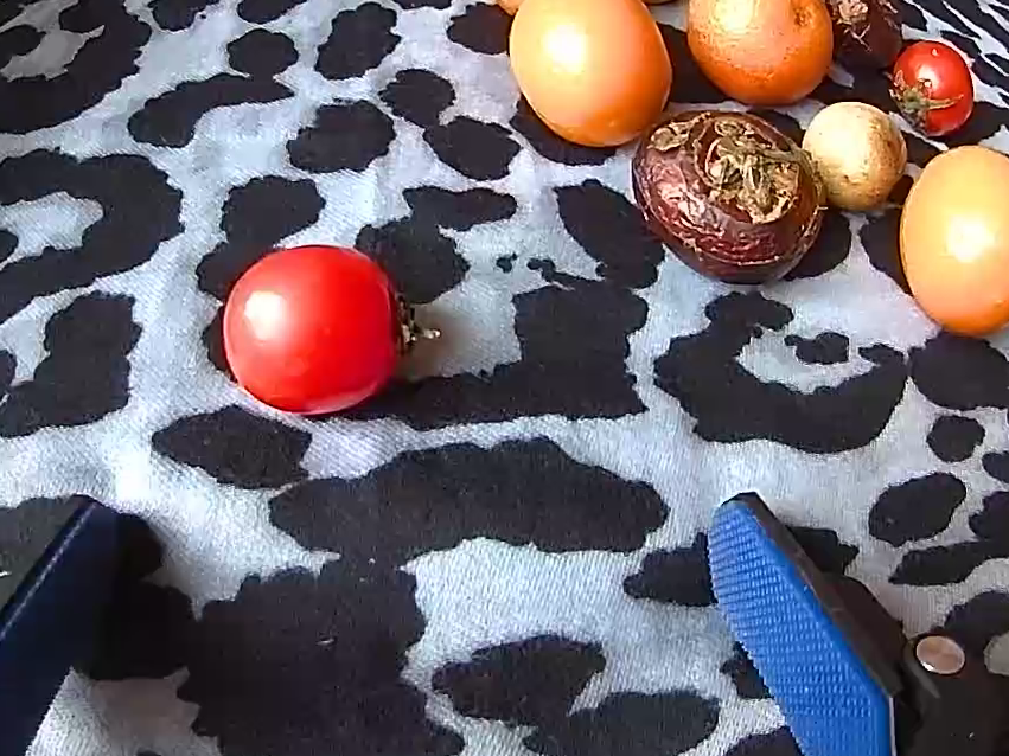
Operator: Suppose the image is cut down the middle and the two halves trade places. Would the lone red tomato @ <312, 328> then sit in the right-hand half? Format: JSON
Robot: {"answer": "yes"}
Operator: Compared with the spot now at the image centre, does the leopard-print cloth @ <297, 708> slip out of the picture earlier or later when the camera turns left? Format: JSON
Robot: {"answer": "later"}
